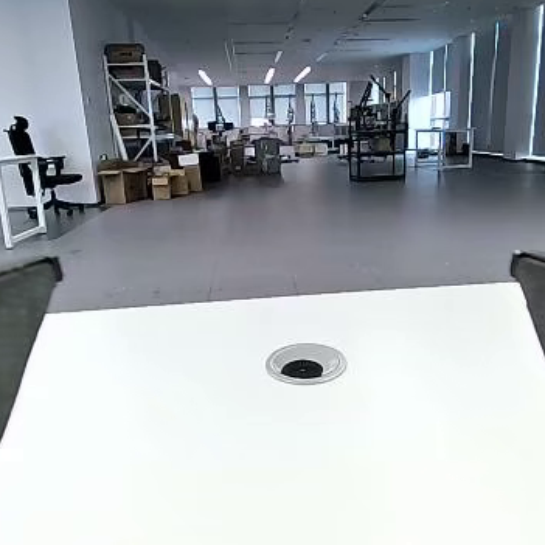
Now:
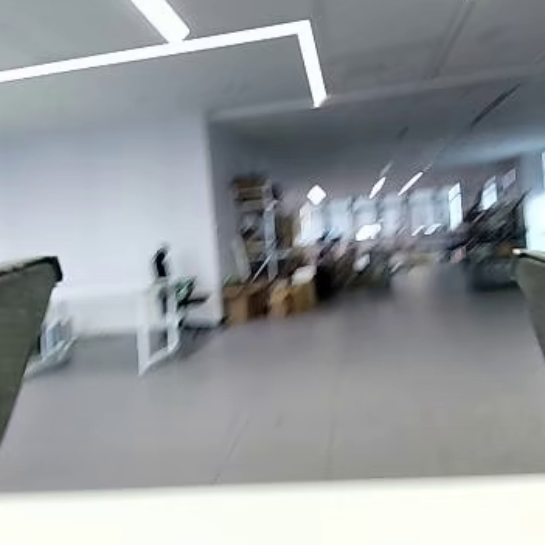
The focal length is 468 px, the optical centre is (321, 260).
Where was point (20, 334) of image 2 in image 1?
on the gripper
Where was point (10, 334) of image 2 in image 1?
on the gripper
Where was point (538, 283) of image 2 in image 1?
on the gripper
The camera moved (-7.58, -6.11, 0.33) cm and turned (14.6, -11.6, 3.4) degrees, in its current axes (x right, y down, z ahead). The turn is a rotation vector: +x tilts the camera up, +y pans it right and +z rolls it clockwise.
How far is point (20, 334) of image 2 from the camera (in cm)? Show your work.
Same point in image 1: it moves with the camera, so can't triangulate
Estimated depth ≈ 8.2 cm
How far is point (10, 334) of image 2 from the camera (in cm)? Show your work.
Same point in image 1: it moves with the camera, so can't triangulate
Estimated depth ≈ 7.8 cm
